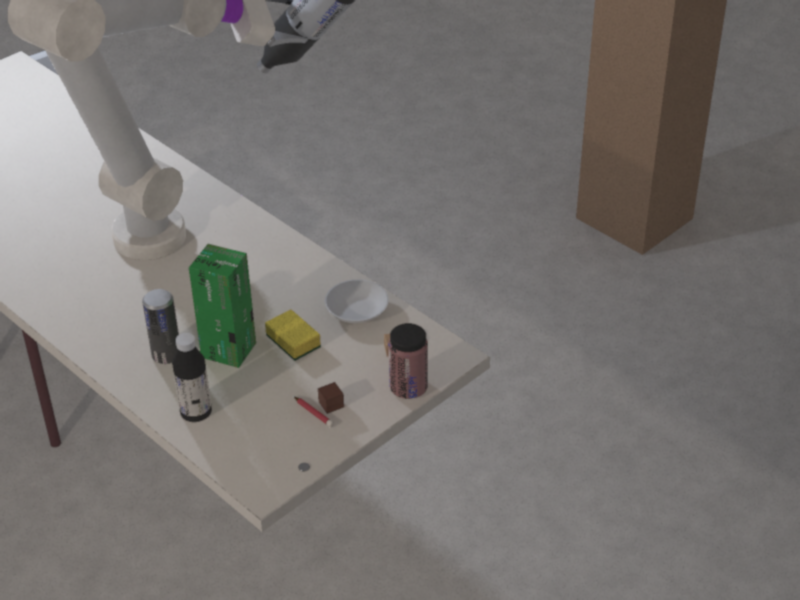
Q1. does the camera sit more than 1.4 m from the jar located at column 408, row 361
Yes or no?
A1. yes

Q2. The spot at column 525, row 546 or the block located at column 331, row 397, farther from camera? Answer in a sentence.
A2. Between the spot at column 525, row 546 and the block located at column 331, row 397, the greater distance from the camera belongs to the spot at column 525, row 546.

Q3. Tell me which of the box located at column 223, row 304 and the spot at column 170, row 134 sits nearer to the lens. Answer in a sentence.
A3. When the box located at column 223, row 304 and the spot at column 170, row 134 are compared by distance to the camera, the closer is the box located at column 223, row 304.

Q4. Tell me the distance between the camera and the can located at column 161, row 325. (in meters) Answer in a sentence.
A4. The can located at column 161, row 325 is at a depth of 2.40 m.

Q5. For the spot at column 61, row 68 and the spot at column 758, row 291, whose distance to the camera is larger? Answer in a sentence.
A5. Between the spot at column 61, row 68 and the spot at column 758, row 291, the greater distance from the camera belongs to the spot at column 758, row 291.

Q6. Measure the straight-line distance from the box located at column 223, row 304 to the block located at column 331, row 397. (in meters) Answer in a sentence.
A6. The straight-line distance between the box located at column 223, row 304 and the block located at column 331, row 397 is 0.24 m.

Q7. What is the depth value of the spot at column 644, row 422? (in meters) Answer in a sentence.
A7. The spot at column 644, row 422 lies at roughly 3.65 m from the camera.

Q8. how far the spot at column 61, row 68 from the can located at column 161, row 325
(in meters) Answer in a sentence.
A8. distance from the spot at column 61, row 68 to the can located at column 161, row 325 is roughly 0.46 m

